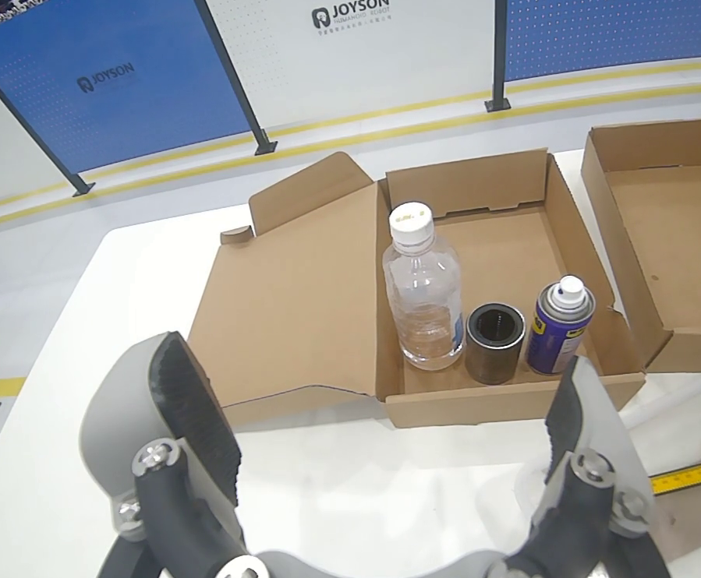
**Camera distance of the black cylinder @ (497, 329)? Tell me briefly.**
Around 0.32m.

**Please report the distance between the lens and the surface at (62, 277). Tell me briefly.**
Around 2.20m.

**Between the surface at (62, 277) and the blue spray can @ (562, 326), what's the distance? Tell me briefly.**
Best guess: 2.64m.

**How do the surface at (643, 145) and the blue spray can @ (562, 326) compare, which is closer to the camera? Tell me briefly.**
Should be the blue spray can @ (562, 326).

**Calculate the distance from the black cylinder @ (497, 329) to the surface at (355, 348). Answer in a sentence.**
That's roughly 0.13m.

